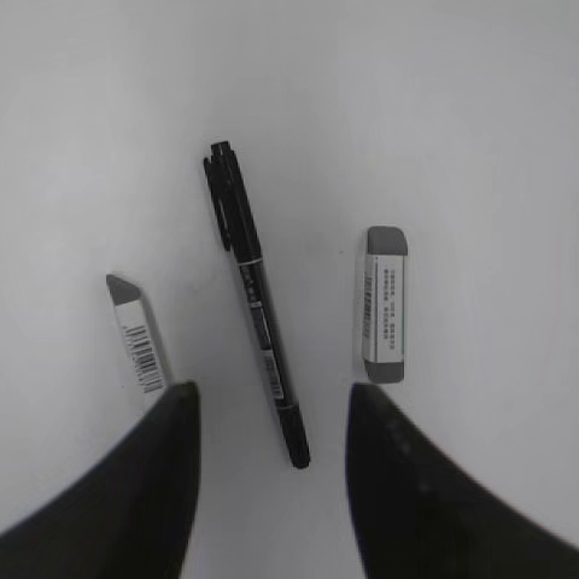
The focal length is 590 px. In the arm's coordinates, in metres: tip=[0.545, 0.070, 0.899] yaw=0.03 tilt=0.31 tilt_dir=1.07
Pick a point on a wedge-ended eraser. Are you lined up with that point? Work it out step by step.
Wedge-ended eraser: at (138, 348)
Where the gripper would land: (218, 320)
Offset right in the image ≈ -0.032 m
Offset up in the image ≈ -0.007 m
Image right, in the arm's axes = (cos(yaw), sin(yaw)) = (cos(0.03), sin(0.03)) = (1.000, 0.030)
Image up, in the arm's axes = (-sin(yaw), cos(yaw)) = (-0.030, 1.000)
Move = offset right * image right + offset up * image up = -0.032 * (1.000, 0.030) + (-0.007) * (-0.030, 1.000) = (-0.032, -0.008) m
Target = tip + move = (0.545, 0.070) + (-0.032, -0.008) = (0.513, 0.062) m
Distance to move = sqrt((-0.032)^2 + (-0.008)^2) = 0.033 m
Lined up (within 0.02 m)? 0.033 >= 0.02, so no
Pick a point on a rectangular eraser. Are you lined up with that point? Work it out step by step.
Rectangular eraser: at (384, 305)
Where the gripper would land: (218, 320)
Offset right in the image ≈ 0.069 m
Offset up in the image ≈ 0.007 m
Image right, in the arm's axes = (cos(yaw), sin(yaw)) = (cos(0.03), sin(0.03)) = (1.000, 0.030)
Image up, in the arm's axes = (-sin(yaw), cos(yaw)) = (-0.030, 1.000)
Move = offset right * image right + offset up * image up = 0.069 * (1.000, 0.030) + 0.007 * (-0.030, 1.000) = (0.069, 0.009) m
Target = tip + move = (0.545, 0.070) + (0.069, 0.009) = (0.614, 0.079) m
Distance to move = sqrt(0.069^2 + 0.009^2) = 0.070 m
Lined up (within 0.02 m)? 0.070 >= 0.02, so no
